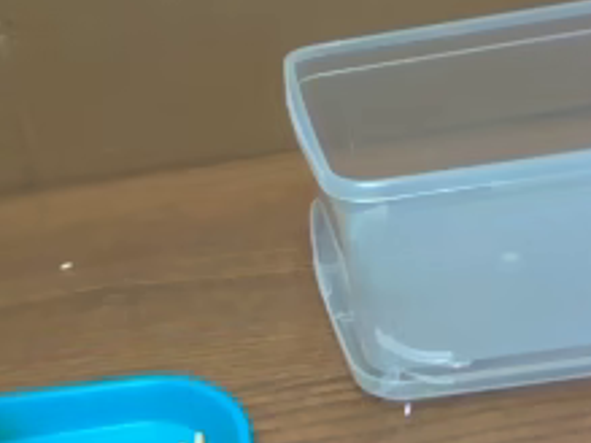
At what distance from the camera does the point at (114, 214) appear? [cm] Just the number. -> 58.6
Need depth of the point at (257, 371) from the camera. [cm] Just the number. -> 41.9
I need to know which of the point at (562, 268) and the point at (576, 28) is farther from the camera. -> point at (576, 28)
Estimate depth: the point at (492, 341). [cm] Just the number. -> 39.2
